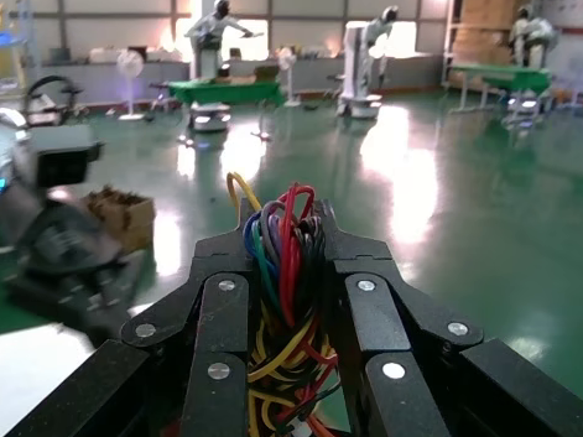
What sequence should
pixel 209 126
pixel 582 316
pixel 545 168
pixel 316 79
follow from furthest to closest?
pixel 316 79, pixel 209 126, pixel 545 168, pixel 582 316

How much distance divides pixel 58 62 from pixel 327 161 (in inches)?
163.78

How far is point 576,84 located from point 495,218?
16.899 feet

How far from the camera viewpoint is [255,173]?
4.995 m

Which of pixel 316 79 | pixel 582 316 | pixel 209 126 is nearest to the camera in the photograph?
pixel 582 316

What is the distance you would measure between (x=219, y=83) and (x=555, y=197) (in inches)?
154.91

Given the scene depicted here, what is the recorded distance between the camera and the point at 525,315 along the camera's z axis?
2891mm

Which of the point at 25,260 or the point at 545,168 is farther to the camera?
the point at 545,168

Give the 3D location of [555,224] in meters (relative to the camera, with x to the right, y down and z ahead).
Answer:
(1.900, 0.045, 4.062)

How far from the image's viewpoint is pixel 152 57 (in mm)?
7417

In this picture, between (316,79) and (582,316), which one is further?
(316,79)

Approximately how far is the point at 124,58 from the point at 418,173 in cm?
438.9

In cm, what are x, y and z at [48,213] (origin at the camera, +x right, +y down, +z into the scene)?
(-20.5, -0.4, 43.9)

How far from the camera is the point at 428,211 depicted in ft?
13.942

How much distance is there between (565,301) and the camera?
3029 mm

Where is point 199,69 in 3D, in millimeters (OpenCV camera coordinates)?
(-1129, -1811, 6494)

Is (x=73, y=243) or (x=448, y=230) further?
(x=448, y=230)

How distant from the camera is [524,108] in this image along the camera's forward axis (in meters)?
7.727

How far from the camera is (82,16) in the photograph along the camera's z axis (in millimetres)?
7065

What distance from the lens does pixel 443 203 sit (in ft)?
14.469

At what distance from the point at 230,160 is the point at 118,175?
44.43 inches

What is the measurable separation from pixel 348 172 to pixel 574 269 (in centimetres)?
222.0

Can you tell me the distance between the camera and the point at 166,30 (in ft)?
25.120
